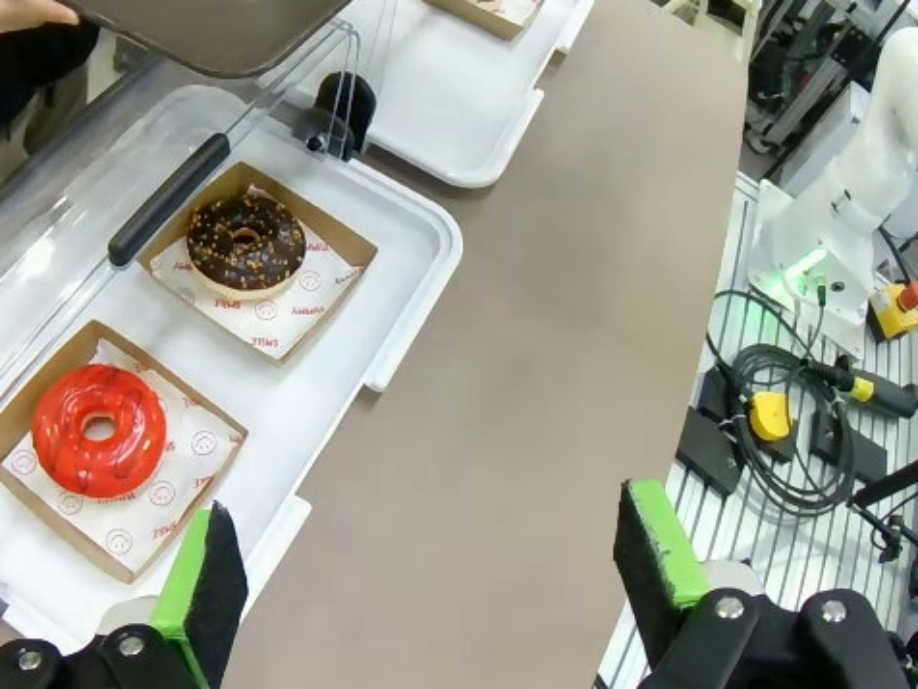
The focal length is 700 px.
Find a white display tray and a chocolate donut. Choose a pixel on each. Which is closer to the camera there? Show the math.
White display tray: pixel (458, 95), depth ≈ 69.9 cm
Chocolate donut: pixel (243, 240), depth ≈ 52.8 cm
Compare the depths: 52.8 < 69.9
Closer to the camera: chocolate donut
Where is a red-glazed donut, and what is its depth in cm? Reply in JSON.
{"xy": [93, 468], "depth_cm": 41.8}
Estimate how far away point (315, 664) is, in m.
0.420
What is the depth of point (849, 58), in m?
1.614
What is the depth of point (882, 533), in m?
0.640
